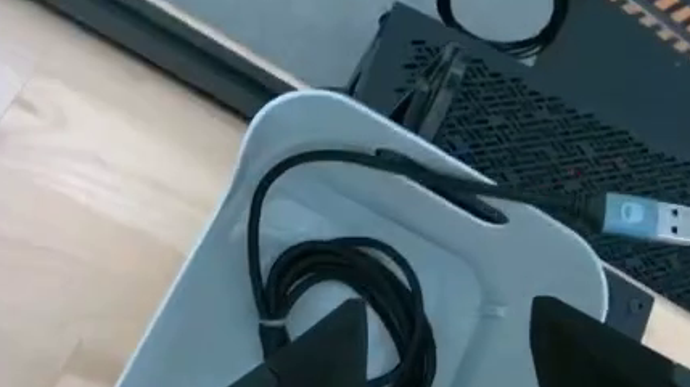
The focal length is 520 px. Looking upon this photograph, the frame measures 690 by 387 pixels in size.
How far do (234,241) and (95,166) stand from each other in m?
0.062

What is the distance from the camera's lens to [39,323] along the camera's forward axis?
20.8 cm

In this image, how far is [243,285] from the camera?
227 mm

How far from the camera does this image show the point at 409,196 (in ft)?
0.667

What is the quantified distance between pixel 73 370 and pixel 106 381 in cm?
1.3

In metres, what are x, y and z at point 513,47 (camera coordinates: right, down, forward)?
(0.383, -0.330, 1.168)

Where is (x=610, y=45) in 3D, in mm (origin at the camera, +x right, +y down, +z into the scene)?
(699, -390, 1331)

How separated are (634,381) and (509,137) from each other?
539mm

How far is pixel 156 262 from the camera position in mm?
221

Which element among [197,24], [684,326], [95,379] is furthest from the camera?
[684,326]

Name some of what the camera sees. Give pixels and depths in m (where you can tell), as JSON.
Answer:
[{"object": "bin", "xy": [523, 277], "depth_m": 0.199}, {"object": "coiled black cable", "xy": [402, 320]}]

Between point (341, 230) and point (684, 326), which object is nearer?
point (341, 230)

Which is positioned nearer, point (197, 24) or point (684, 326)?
point (197, 24)

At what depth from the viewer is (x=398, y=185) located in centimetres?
19.9

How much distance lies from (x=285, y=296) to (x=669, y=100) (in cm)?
147.8

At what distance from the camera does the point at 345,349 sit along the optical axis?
0.080 metres

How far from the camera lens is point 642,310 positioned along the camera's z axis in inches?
9.50

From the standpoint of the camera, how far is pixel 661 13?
1.392 m
